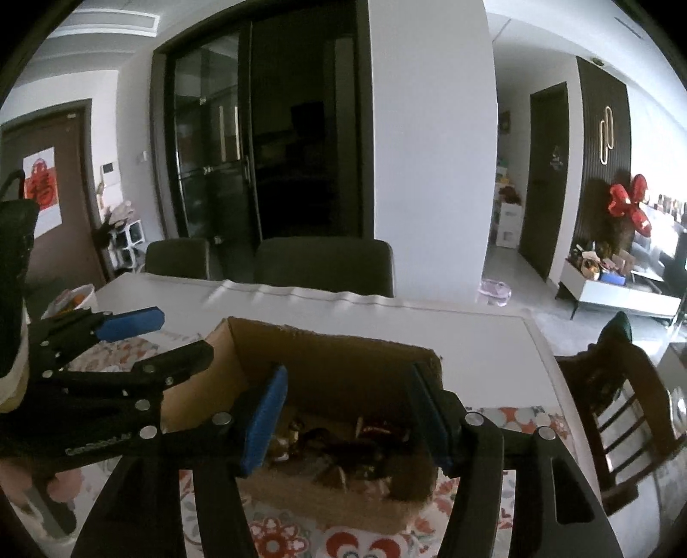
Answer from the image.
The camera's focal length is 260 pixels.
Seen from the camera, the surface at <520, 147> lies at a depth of 248 centimeters.
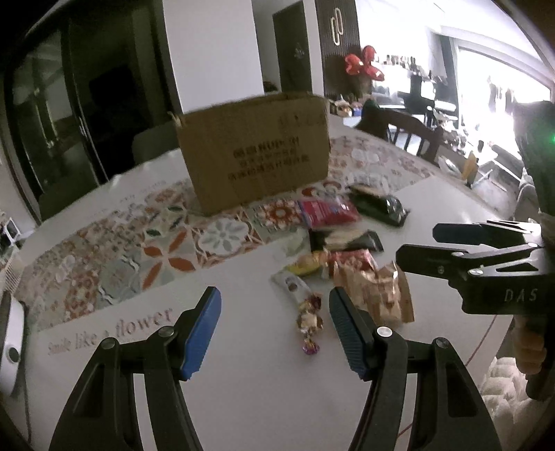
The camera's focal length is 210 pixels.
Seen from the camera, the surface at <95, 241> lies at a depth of 33 centimeters.
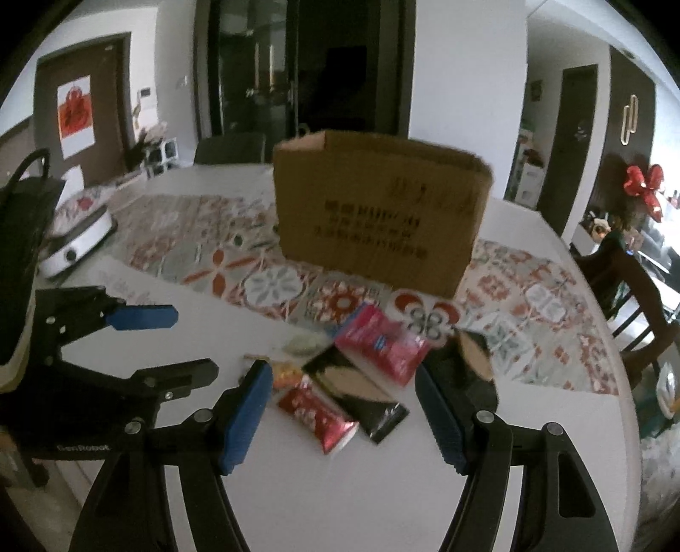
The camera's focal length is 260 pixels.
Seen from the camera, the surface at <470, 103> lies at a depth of 96 centimeters.
